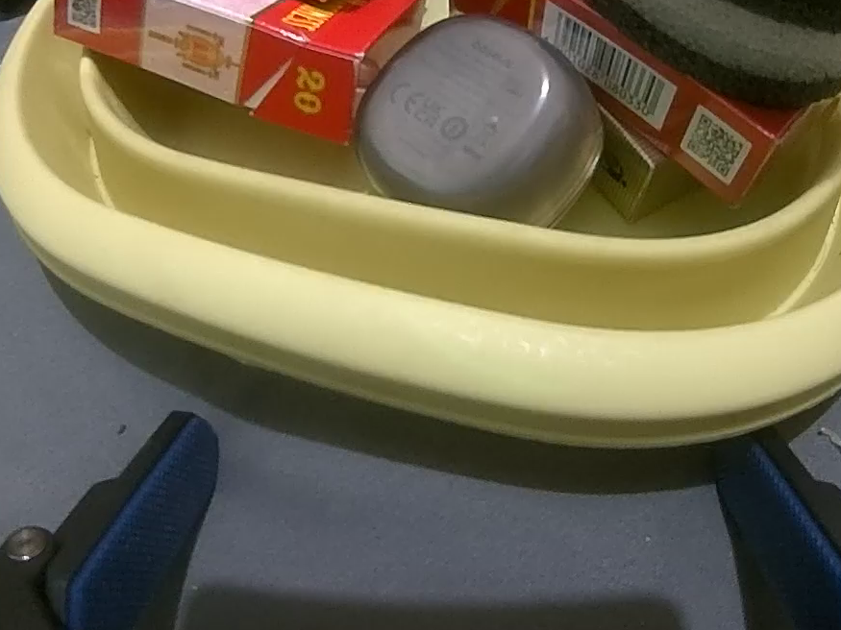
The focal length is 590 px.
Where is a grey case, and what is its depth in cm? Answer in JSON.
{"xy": [481, 124], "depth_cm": 10.7}
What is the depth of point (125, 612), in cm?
6.7
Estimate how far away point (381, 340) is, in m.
0.082
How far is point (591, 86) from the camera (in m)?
0.118
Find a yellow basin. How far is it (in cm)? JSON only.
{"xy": [471, 330], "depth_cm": 8.1}
